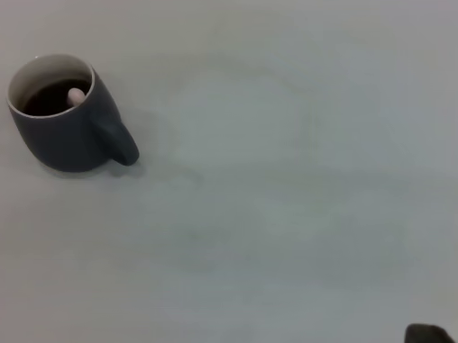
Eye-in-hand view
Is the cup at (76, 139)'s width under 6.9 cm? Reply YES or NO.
NO
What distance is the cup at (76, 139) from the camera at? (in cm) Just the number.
52.4
